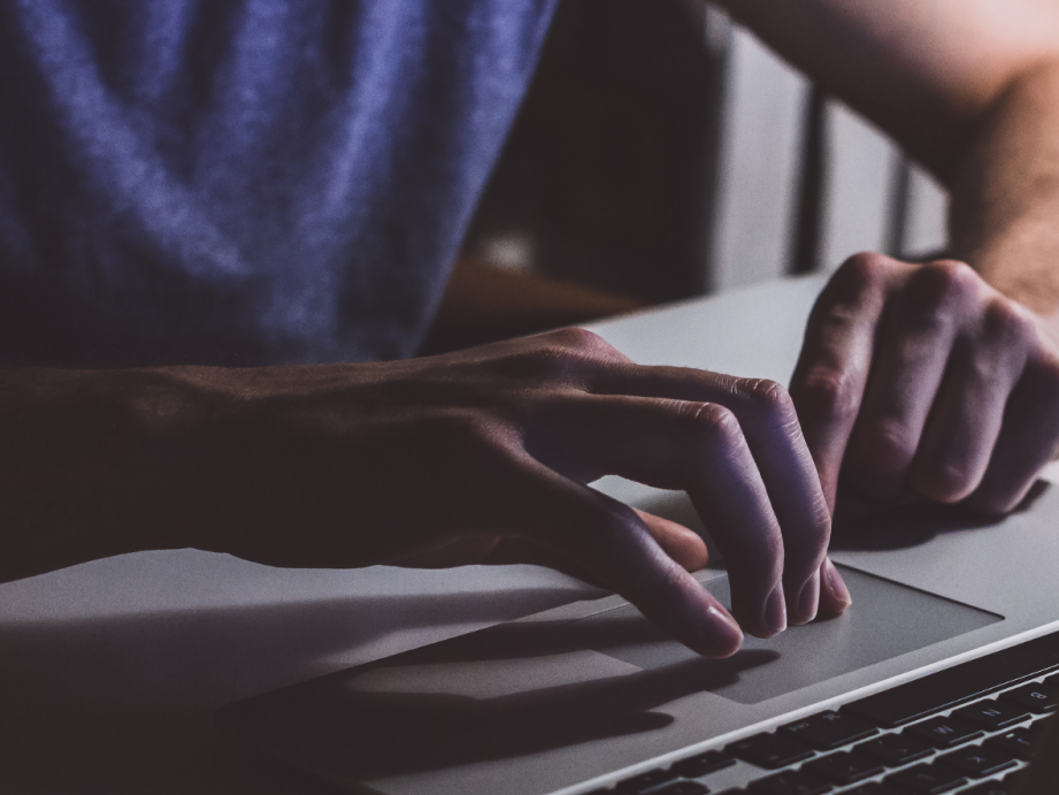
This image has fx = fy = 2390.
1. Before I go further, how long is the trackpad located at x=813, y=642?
It comes to about 10.5 centimetres.
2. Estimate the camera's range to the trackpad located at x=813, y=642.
Approximately 57.4 centimetres.
